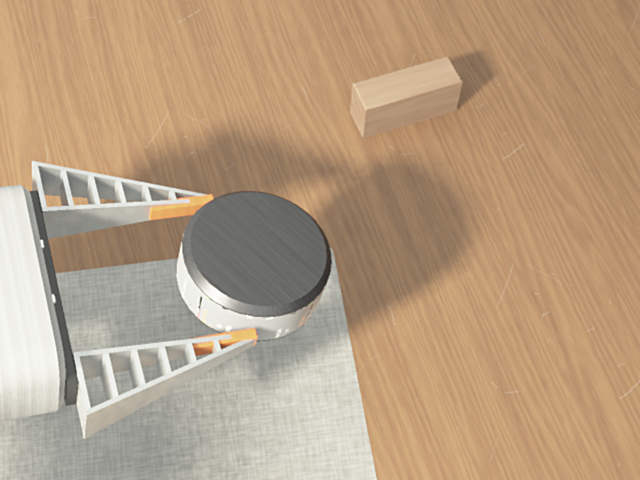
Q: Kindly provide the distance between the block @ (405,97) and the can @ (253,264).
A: Roughly 0.231 meters.
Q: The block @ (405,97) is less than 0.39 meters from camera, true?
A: No.
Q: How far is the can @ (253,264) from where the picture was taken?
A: Roughly 0.583 meters.
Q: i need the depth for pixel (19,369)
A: Roughly 0.509 meters.
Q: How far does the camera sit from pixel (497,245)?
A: Roughly 0.739 meters.
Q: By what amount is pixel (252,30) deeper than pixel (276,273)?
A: Roughly 0.251 meters.
